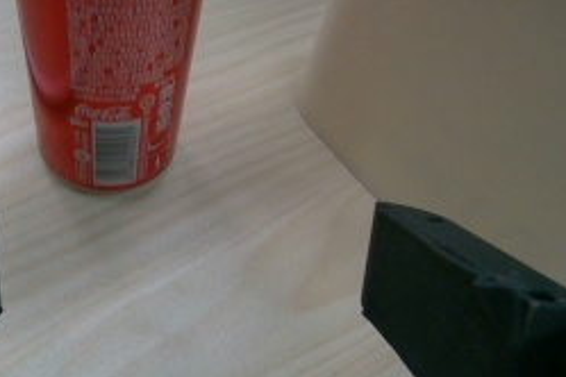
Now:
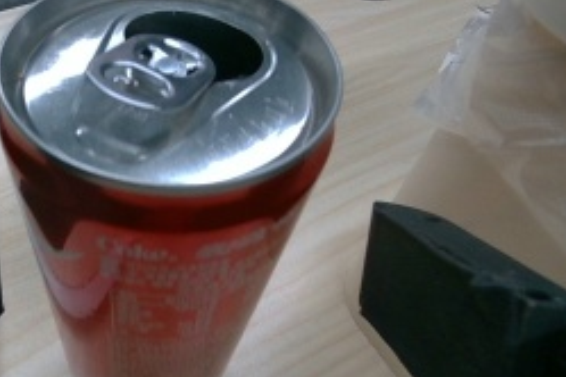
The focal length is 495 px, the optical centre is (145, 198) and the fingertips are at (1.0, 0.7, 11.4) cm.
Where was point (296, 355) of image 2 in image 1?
[249, 142]
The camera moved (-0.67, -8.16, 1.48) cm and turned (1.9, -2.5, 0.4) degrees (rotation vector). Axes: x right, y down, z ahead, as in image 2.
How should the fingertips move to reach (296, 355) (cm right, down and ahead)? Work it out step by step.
In image 1: (249, 142)
Lens distortion: small
Without the rotation = (249, 142) rotated by (-1.9, 2.5, -0.4) degrees = (271, 157)
Shift in y = 157 - 355 = -198 px
Pixels from centre = 157 - 198 = -41 px
Depth = (focal length * move down - pixels from centre * move ahead) / shift = (495 * (-8.16) - (-41) * 1.48) / (-198) = (-4039.2 - (-60.68)) / (-198) = -3978.52 / (-198) = 20.1 cm
Right of the camera = (x - centre x) * depth / focal length = (296 - 145) * 20.1 / 495 = 6.1 cm
Down from the camera = (y - centre y) * depth / focal length = (355 - 198) * 20.1 / 495 = 6.4 cm
From the fingertips = (right, down, depth) - fingertips = (6.1, 6.4, 20.1) - (1.0, 0.7, 11.4) = (5.1, 5.7, 8.7) cm
Between the fingers? no
